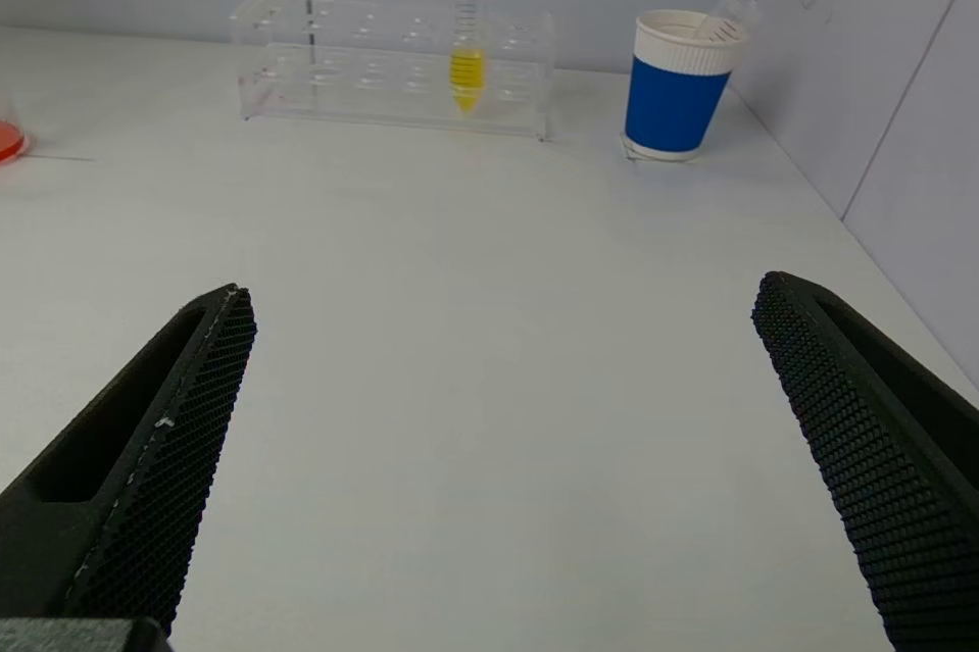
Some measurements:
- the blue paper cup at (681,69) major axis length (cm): 11.0
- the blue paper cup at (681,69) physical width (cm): 6.3
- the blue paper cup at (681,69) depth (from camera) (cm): 45.1
